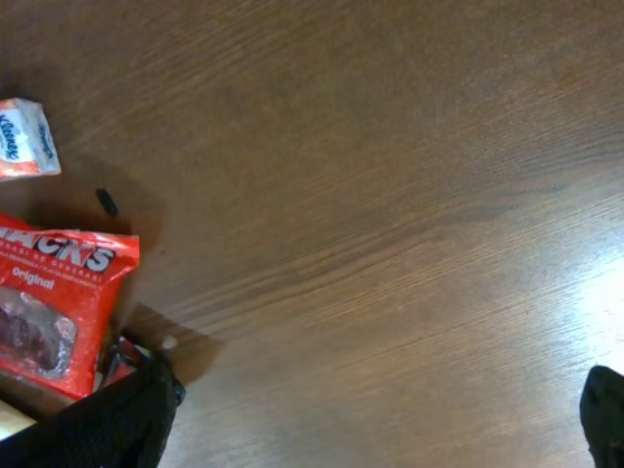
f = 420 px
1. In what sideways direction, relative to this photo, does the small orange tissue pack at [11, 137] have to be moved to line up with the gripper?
right
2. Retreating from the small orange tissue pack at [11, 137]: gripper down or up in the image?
down
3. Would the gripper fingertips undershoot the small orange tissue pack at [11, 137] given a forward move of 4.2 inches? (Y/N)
Y
